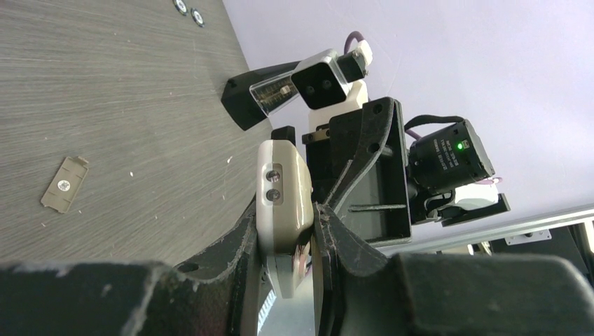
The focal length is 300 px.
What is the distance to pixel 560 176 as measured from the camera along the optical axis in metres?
0.75

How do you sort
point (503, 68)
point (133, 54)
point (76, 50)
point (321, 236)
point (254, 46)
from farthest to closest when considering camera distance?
point (254, 46) → point (503, 68) → point (133, 54) → point (76, 50) → point (321, 236)

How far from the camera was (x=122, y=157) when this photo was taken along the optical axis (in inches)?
14.49

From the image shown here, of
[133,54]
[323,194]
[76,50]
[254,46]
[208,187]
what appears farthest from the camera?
[254,46]

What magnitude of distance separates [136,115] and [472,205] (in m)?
0.51

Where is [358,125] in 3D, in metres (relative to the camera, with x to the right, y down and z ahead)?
(0.047, -0.033, 0.235)

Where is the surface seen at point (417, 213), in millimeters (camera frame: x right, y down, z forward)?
(131, 49, 330)

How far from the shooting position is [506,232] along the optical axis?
0.81m

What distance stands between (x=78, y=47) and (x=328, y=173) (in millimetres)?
337

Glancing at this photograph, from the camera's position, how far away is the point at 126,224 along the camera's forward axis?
34.5 cm

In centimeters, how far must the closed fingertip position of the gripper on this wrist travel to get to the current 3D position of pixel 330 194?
3.9

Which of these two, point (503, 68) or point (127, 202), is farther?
point (503, 68)

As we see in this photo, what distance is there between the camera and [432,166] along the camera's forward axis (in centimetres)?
26.9

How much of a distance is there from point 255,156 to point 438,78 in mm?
498

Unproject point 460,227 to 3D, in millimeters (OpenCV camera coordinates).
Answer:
(460, 165, 846)

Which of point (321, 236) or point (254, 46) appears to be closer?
point (321, 236)

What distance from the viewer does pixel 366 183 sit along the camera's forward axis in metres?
0.20

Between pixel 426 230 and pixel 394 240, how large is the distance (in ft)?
2.45

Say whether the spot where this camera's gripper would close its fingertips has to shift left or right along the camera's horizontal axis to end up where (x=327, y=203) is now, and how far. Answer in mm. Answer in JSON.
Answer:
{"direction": "right", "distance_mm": 21}

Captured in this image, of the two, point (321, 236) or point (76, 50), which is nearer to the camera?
point (321, 236)

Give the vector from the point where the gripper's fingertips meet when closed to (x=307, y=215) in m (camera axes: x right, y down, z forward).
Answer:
(0.007, -0.001, -0.034)

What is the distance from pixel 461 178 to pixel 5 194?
38.7cm

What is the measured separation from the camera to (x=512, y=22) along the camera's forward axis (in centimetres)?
69.0

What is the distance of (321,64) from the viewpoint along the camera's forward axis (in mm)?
248

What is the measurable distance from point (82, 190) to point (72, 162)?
30 mm

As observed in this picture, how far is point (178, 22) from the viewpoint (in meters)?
0.57

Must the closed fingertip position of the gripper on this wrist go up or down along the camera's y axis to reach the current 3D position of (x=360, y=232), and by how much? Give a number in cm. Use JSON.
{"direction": "down", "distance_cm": 2.1}
